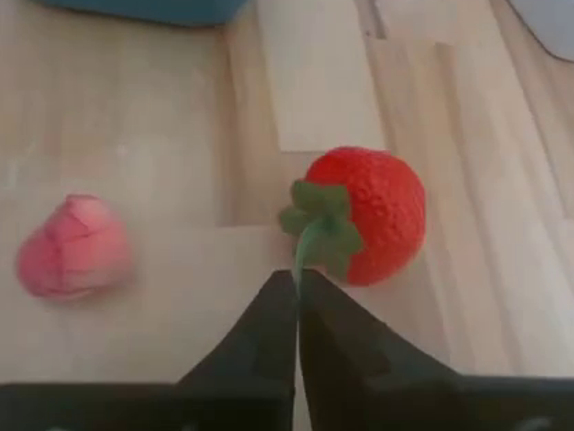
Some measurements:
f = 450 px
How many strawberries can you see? I can see one strawberry.
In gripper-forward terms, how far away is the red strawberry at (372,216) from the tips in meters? Approx. 0.015 metres
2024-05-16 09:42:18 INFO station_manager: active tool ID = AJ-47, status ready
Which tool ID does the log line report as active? AJ-47
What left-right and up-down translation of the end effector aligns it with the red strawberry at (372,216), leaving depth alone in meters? 0.020 metres right, 0.012 metres up
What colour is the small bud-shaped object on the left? It is pink.
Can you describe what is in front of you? I'm looking at a light wooden surface with a strawberry that has a green leafy top and a thin stem, and a small bud-like object off to the left. Parts of a dark bluish object and a pale grey object show at the top edge. My dark gripper is at the bottom of the view.
